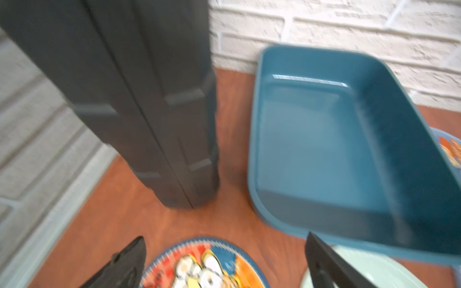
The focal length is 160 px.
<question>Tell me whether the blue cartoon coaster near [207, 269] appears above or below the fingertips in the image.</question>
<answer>The blue cartoon coaster near [207, 269] appears below the fingertips in the image.</answer>
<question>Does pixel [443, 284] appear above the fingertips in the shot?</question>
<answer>No.</answer>
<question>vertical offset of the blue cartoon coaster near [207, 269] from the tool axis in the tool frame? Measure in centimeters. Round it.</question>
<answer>It's 13 centimeters down in the gripper's frame.</answer>
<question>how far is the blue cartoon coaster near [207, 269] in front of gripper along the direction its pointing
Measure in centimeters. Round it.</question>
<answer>Close to 5 centimeters.</answer>
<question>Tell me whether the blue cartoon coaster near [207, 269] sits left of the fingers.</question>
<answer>yes</answer>
